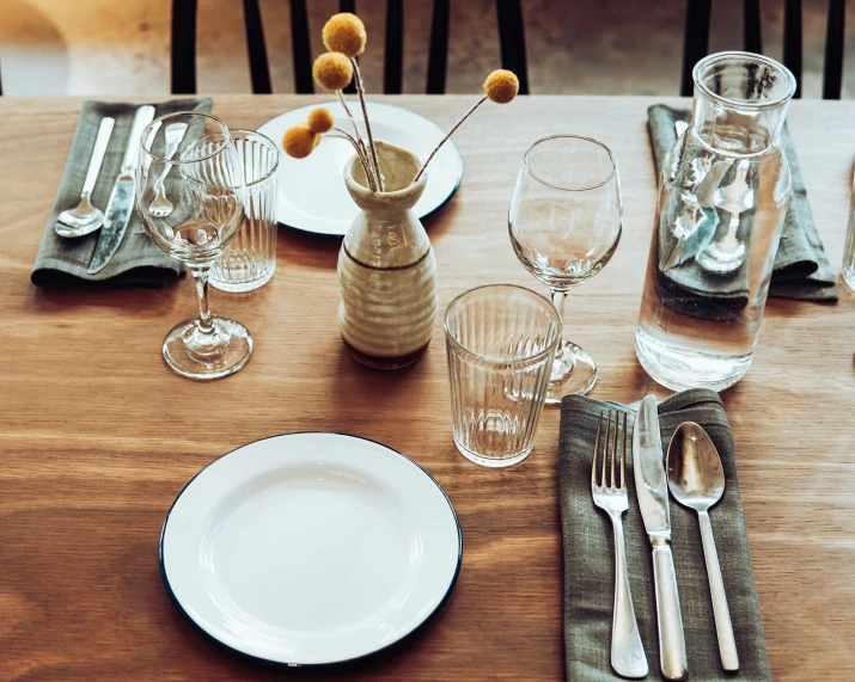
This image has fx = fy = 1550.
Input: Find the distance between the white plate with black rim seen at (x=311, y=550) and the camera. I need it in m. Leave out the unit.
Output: 1.16
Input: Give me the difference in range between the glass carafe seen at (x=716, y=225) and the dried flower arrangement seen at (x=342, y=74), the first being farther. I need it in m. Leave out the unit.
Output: 0.17
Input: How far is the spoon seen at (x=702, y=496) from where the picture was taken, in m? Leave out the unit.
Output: 1.19
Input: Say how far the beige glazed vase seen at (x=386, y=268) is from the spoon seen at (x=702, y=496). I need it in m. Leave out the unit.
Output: 0.31
